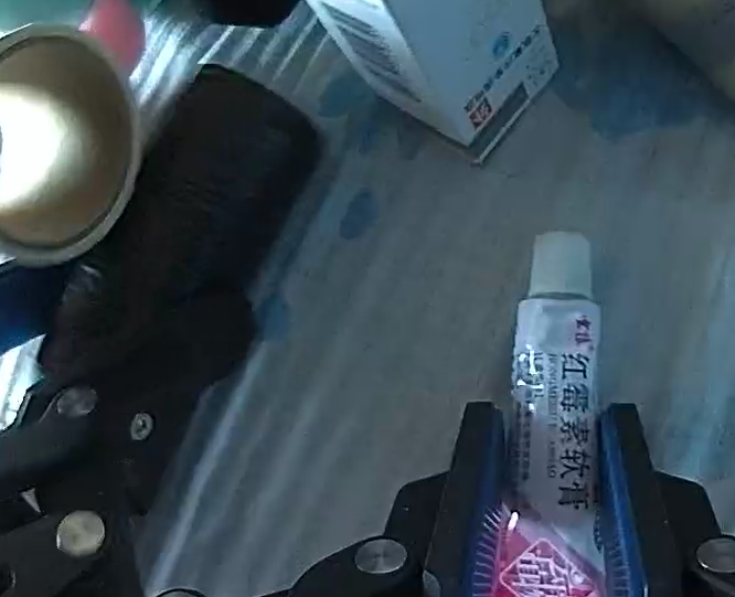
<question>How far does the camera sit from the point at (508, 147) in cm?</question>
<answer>14.4 cm</answer>
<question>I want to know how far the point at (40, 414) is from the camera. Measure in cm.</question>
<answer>10.5 cm</answer>
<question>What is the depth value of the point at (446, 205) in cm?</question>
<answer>14.5 cm</answer>
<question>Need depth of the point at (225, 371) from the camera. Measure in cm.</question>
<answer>14.1 cm</answer>
